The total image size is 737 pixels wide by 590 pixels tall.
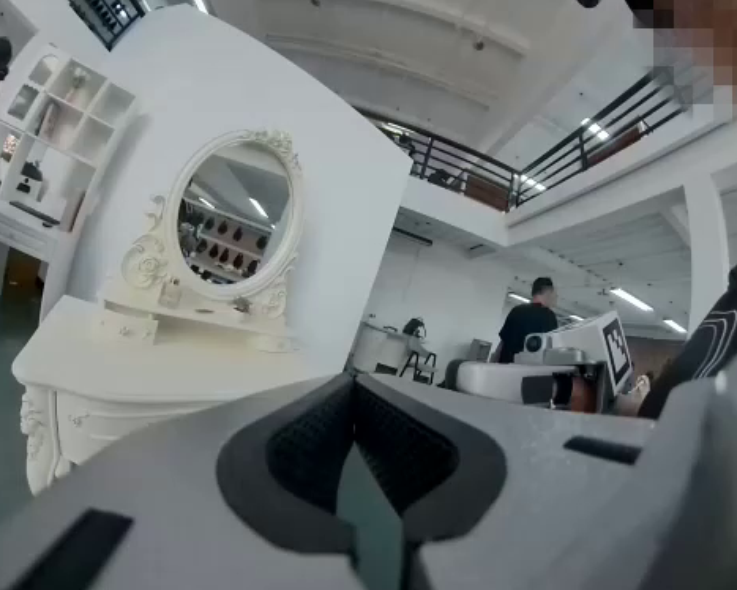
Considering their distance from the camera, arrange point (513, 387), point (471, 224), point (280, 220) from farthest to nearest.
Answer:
point (471, 224) → point (280, 220) → point (513, 387)

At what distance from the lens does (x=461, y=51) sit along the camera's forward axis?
3197mm

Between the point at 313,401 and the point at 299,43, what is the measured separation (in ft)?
22.835

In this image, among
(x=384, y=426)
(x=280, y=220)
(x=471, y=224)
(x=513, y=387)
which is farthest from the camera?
(x=471, y=224)

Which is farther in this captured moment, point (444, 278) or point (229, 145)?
point (444, 278)

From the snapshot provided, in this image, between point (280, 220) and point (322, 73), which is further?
point (322, 73)

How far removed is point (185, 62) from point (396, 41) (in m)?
4.541

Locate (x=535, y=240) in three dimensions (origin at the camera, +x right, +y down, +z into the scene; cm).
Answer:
(218.3, -64.2, 272.8)

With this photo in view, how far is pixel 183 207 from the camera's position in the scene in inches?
24.62

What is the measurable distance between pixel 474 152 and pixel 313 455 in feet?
14.216

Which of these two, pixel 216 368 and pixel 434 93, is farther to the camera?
pixel 434 93

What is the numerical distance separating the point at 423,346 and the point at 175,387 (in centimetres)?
400.3

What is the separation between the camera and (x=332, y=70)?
401.8 cm

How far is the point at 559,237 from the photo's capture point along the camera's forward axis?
2477 millimetres

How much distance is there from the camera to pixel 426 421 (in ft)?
0.226

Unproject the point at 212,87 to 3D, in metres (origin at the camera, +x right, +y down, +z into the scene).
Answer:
(-1.226, -1.620, 1.215)

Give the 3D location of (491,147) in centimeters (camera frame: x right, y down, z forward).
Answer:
(276.1, -311.0, 431.2)

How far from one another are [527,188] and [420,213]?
1.880 meters

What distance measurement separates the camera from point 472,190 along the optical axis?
341.1 cm

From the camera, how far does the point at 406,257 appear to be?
13.527 ft

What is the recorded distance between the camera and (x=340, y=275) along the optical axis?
4.260 ft

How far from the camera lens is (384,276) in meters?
4.066

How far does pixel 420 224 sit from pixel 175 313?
3519mm
